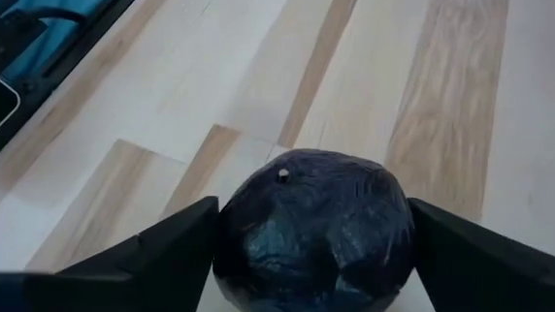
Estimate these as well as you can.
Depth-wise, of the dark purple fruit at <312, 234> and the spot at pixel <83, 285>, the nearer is the spot at pixel <83, 285>.
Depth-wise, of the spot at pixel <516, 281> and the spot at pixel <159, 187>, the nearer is the spot at pixel <516, 281>.
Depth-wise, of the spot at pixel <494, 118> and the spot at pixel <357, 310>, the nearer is the spot at pixel <357, 310>.
